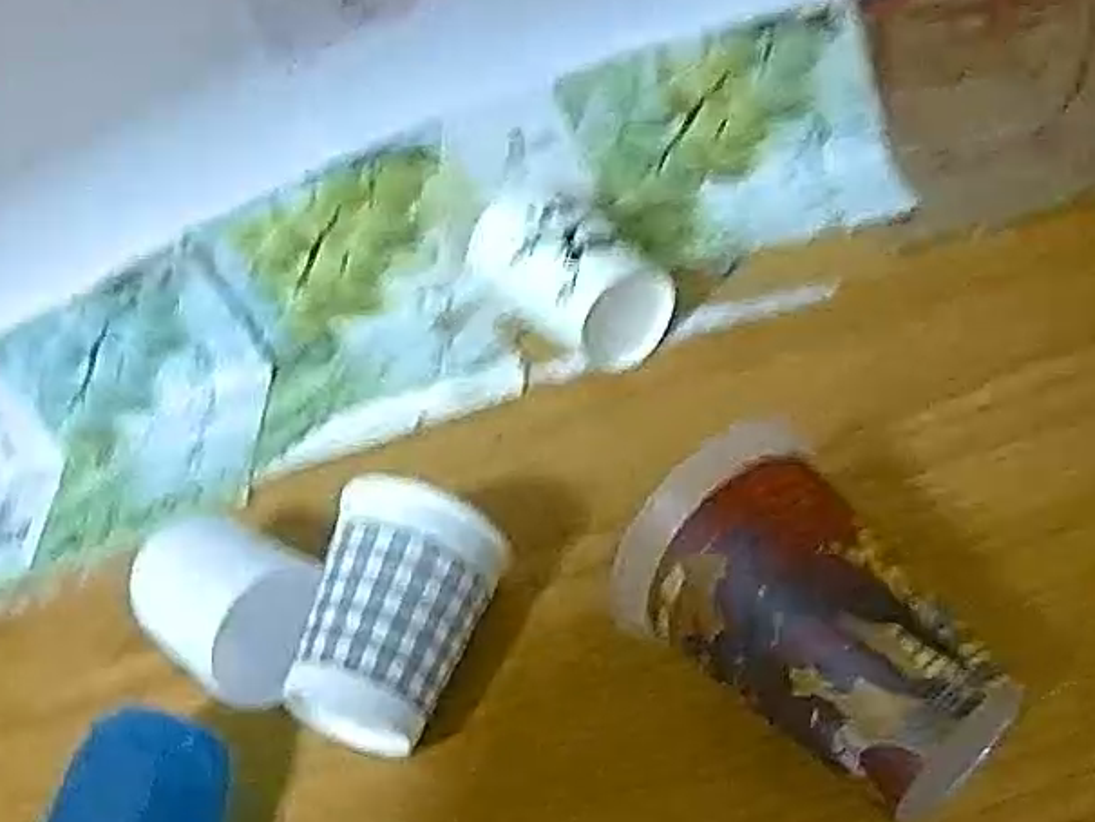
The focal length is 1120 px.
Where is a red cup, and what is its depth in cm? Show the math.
Position in the image: (742, 565)
Endpoints: (758, 714), (878, 542)
Apparent size = sqrt((878 - 758)^2 + (714 - 542)^2) = 210 px
True size: about 6.2 cm
Distance from the camera = focal length * true size / apparent size = 1120 * 6.2 / 210 = 33.1 cm
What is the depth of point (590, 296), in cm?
48.1
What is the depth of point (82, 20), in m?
0.47
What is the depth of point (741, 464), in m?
0.34
